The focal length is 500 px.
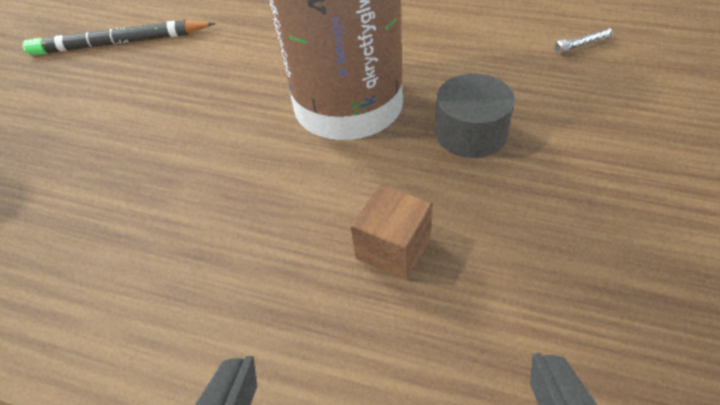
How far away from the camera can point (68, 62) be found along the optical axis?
313mm

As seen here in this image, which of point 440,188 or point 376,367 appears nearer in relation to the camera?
point 376,367

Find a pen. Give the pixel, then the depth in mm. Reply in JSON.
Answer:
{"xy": [113, 36], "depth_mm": 315}

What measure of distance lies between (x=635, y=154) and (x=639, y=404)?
119 mm

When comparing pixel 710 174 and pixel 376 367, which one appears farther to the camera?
pixel 710 174

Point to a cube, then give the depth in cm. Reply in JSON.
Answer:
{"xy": [392, 230], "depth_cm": 18.4}

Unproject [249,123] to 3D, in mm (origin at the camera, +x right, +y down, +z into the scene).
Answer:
(-58, -41, 264)

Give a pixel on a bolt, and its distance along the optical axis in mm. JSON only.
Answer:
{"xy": [580, 41], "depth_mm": 280}

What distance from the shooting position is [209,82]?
0.289 m

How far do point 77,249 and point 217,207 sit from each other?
61mm

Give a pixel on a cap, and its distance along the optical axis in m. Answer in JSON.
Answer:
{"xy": [473, 115], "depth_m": 0.222}

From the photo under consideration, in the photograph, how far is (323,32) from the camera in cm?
20.5

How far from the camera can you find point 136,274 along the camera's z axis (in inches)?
8.24

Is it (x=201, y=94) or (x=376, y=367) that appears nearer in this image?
(x=376, y=367)

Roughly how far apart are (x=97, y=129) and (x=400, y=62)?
0.164m

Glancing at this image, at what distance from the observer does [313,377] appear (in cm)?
17.5

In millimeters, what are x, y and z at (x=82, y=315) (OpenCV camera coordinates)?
(-108, 44, 199)

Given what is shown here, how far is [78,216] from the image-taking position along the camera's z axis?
232mm

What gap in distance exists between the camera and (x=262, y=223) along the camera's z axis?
0.726ft

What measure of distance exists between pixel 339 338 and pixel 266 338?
27mm

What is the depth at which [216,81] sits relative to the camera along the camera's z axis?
290 mm
